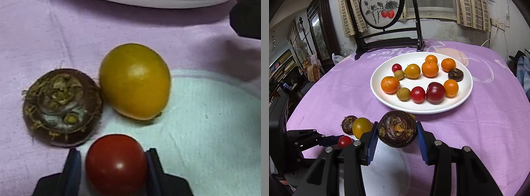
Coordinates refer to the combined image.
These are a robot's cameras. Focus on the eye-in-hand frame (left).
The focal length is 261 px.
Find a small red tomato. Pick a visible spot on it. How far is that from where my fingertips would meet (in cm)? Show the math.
Where the fingertips would meet: at (110, 157), depth ≈ 13.1 cm
Small red tomato: at (115, 165), depth ≈ 10.2 cm
Forward = object depth − fingertip depth = 10.2 − 13.1 = -2.9 cm
Right of the fingertips ≈ 0.2 cm
Down from the fingertips ≈ -0.4 cm
Total distance = √(forward² + right² + down²) = √((-2.9)² + 0.2² + (-0.4)²) = 2.9 cm
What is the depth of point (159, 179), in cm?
9.4
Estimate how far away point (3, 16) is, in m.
0.180
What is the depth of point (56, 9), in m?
0.188
